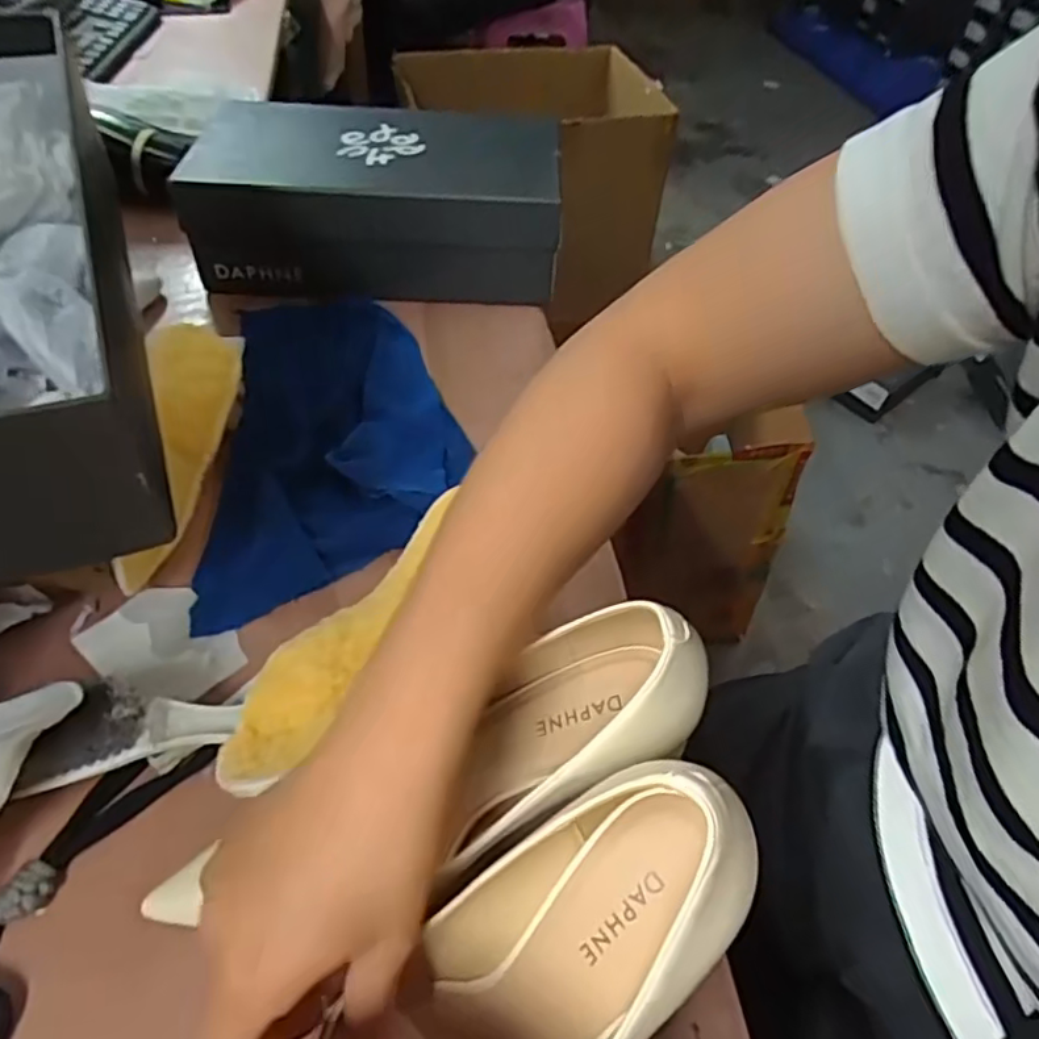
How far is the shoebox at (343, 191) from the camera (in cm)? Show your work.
Opposite edges: (170, 195), (561, 212)
True span ≈ 33.7 cm
Span in the image = √((561 − 170)² + (212 − 195)²) = 391 px
Focal length ≈ 750 px
Distance from the camera = focal length × true span ÷ span in the image = 750 × 33.7 ÷ 391 = 64.6 cm
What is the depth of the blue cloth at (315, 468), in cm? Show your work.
Opposite edges: (272, 306), (272, 611)
True span ≈ 21.1 cm
Span in the image = 611 − 306 = 305 px
Distance from the camera = focal length × true span ÷ span in the image = 750 × 21.1 ÷ 305 = 51.9 cm
